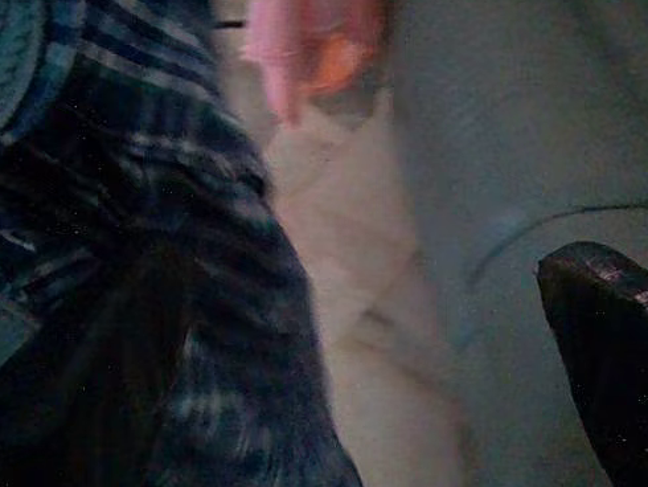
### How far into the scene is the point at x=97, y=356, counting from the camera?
6.7 cm, roughly.

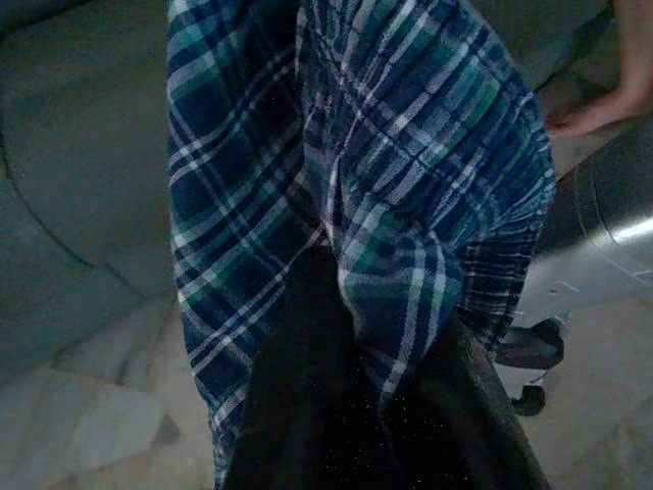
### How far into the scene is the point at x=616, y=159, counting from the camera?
25.4 cm, roughly.

